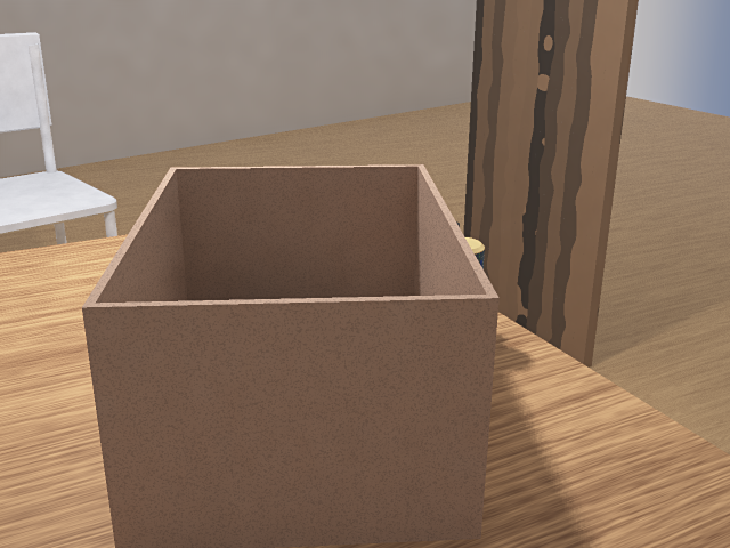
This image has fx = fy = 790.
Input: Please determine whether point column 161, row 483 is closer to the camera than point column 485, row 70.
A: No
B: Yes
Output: B
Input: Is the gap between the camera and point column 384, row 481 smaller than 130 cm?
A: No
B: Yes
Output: B
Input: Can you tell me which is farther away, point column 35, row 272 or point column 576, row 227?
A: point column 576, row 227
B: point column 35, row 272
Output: A
